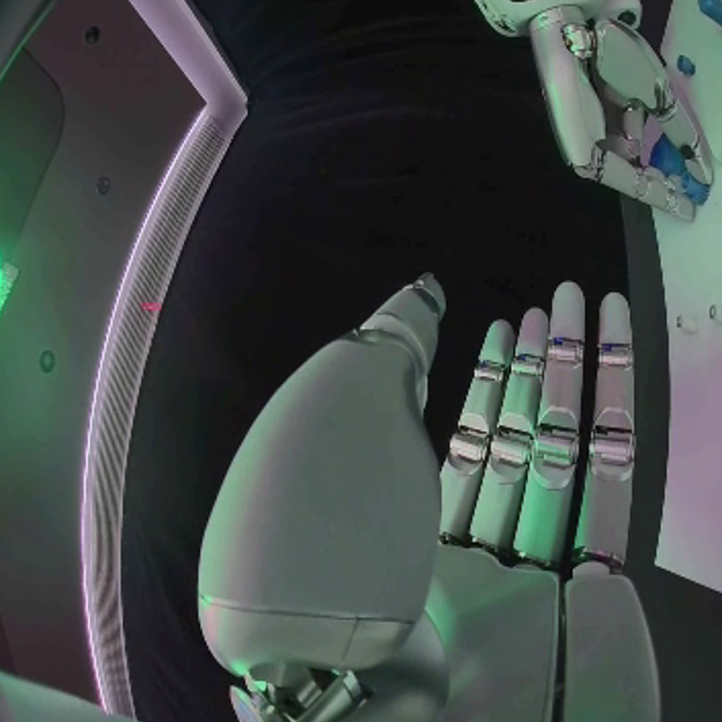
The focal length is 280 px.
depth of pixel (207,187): 1175 millimetres
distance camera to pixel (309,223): 836 millimetres
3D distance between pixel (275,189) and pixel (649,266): 1073 millimetres
